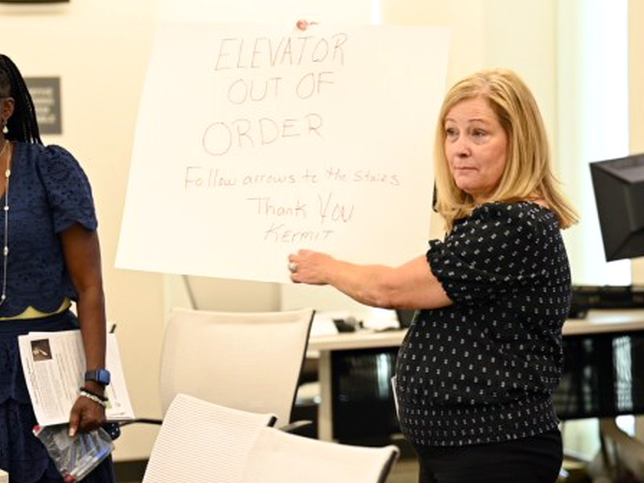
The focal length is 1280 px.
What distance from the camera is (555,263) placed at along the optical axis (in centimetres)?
240

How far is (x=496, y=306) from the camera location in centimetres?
240

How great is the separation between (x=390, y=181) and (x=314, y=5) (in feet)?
10.7

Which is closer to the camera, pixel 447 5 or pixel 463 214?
pixel 463 214

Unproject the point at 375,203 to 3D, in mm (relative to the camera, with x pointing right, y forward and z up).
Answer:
(120, 2864, 85)

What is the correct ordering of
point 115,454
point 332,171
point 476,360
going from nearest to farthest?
point 476,360
point 332,171
point 115,454

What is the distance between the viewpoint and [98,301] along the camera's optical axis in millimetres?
3018

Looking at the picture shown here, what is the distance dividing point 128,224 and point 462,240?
0.93 meters

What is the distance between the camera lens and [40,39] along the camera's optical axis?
18.8 feet

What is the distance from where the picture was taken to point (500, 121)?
7.99ft

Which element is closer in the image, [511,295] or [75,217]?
[511,295]

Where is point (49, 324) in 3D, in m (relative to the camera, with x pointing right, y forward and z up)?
(-0.63, 2.99, -0.19)

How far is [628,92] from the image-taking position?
5992 mm

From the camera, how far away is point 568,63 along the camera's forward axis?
641 centimetres

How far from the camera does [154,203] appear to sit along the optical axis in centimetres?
301

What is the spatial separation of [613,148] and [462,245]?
3.97 meters

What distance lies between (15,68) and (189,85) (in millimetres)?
426

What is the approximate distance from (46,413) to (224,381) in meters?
1.14

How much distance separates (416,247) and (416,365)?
43 cm

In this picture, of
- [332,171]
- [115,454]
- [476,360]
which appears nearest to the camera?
[476,360]

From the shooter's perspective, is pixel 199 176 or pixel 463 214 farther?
pixel 199 176

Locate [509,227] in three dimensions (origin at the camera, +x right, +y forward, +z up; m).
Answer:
(0.34, 2.35, 0.03)

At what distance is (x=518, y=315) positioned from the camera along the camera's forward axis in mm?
2388
